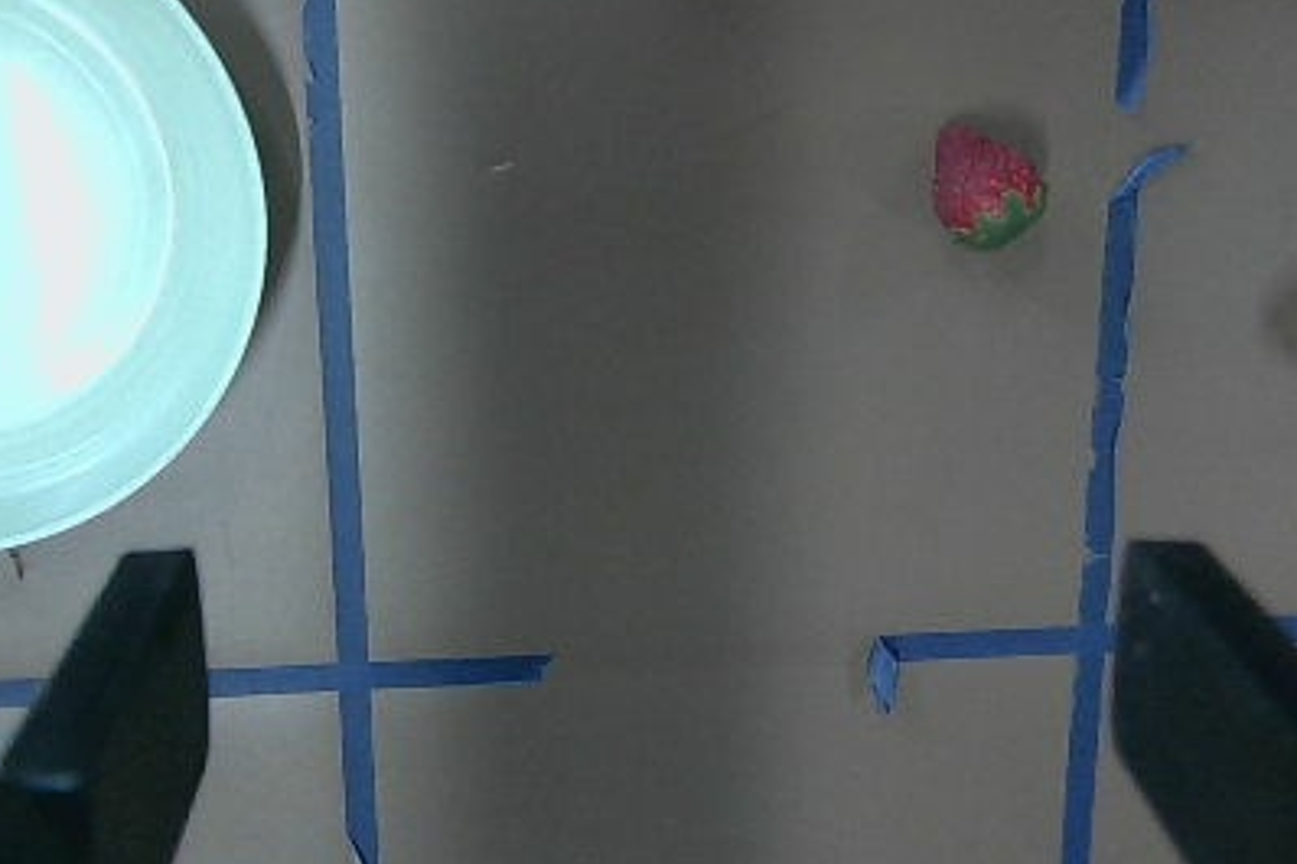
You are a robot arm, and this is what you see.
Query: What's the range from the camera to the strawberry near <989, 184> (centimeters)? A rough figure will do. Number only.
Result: 43
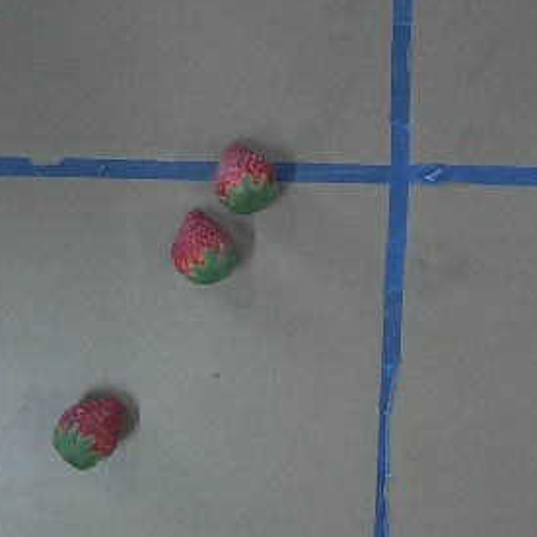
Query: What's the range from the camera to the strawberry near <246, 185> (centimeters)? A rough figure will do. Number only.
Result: 44
